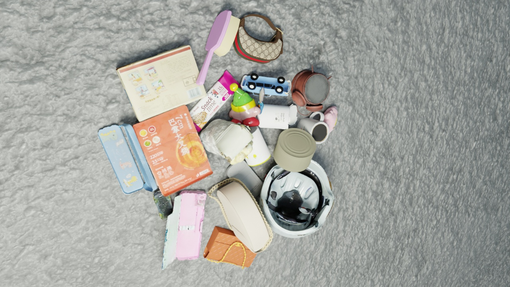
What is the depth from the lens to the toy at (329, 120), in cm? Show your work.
Opposite edges: (330, 106), (329, 132)
Real size across the view ≈ 8.9 cm
Size in pixels = √((330 − 329)² + (132 − 106)²) = 26 px
Focal length ≈ 370 px
Depth = focal length × real size ÷ size in pixels = 370 × 8.9 ÷ 26 = 126.7 cm
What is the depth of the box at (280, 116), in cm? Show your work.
Opposite edges: (257, 116), (297, 116)
Real size across the view ≈ 13.1 cm
Size in pixels = 297 − 257 = 40 px
Depth = focal length × real size ÷ size in pixels = 370 × 13.1 ÷ 40 = 121.2 cm
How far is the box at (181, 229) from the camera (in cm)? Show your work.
Opposite edges: (203, 190), (162, 269)
Real size across the view ≈ 27.6 cm
Size in pixels = √((203 − 162)² + (269 − 190)²) = 89 px
Depth = focal length × real size ÷ size in pixels = 370 × 27.6 ÷ 89 = 114.7 cm
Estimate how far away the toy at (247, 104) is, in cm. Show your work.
Opposite edges: (235, 83), (235, 123)
Real size across the view ≈ 12.0 cm
Size in pixels = 123 − 83 = 40 px
Depth = focal length × real size ÷ size in pixels = 370 × 12.0 ÷ 40 = 111.0 cm
